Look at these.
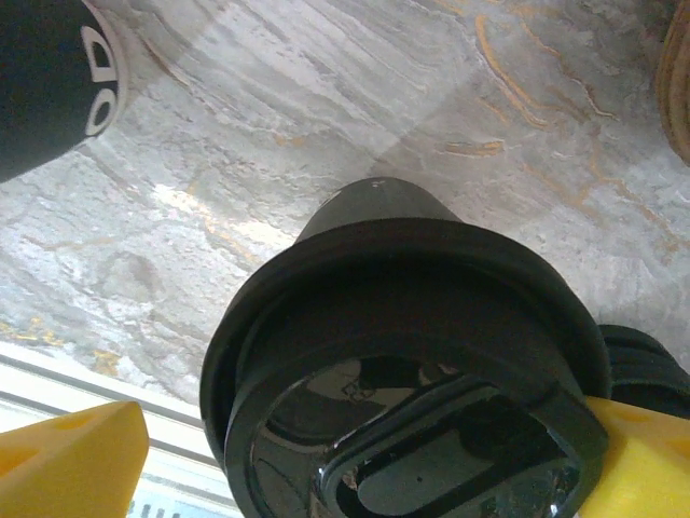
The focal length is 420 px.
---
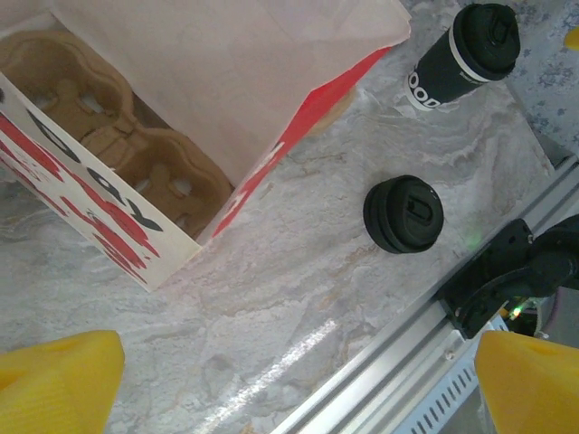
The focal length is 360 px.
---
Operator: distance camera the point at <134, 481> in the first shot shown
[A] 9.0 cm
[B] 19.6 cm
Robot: A
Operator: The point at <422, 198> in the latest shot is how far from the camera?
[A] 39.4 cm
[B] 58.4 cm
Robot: A
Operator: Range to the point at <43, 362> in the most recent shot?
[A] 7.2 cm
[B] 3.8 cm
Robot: A
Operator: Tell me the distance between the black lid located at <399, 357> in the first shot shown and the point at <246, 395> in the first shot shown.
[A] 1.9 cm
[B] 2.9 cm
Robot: B
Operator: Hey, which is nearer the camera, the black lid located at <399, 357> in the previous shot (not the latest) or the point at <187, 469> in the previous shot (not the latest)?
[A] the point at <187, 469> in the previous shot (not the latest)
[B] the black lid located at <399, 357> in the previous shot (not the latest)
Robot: B
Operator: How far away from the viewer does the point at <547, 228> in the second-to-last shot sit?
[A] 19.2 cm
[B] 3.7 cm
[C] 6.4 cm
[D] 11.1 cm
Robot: A
